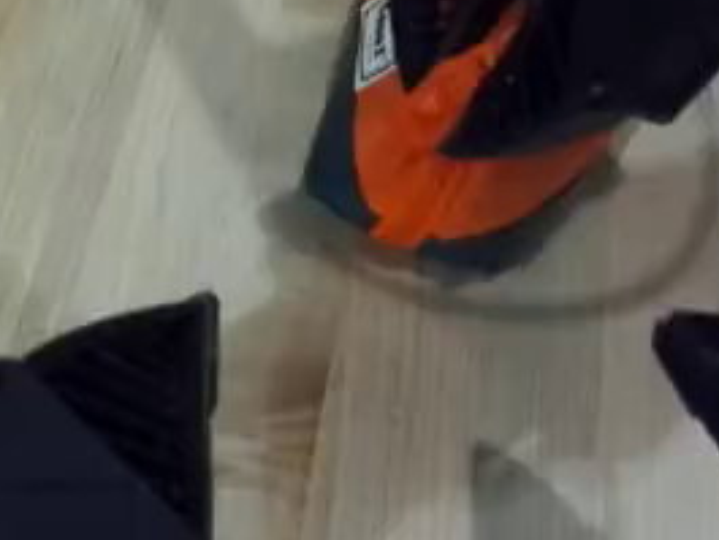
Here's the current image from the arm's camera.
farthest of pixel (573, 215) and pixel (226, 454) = Pixel (573, 215).
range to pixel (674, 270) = 37.6 centimetres.
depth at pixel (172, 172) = 35.6 centimetres.
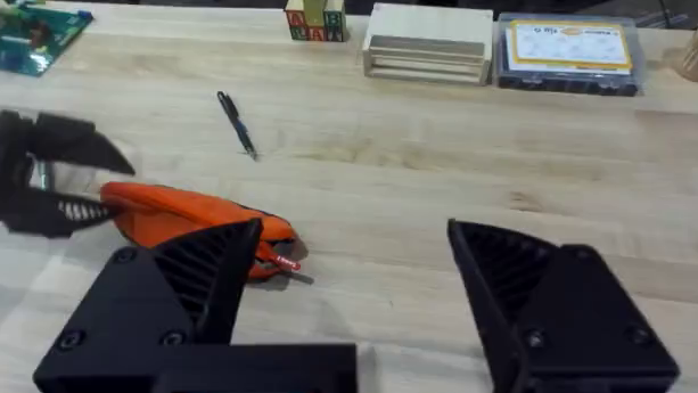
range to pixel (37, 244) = 53.7 centimetres.
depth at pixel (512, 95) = 60.8 centimetres.
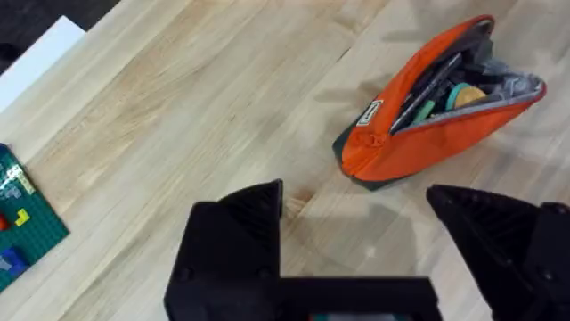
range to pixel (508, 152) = 40.0 centimetres.
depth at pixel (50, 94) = 45.0 centimetres.
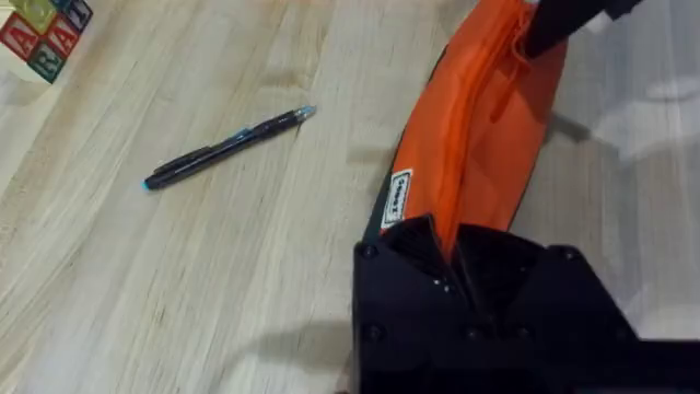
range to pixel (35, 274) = 29.3 centimetres.
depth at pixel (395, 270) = 13.6 centimetres.
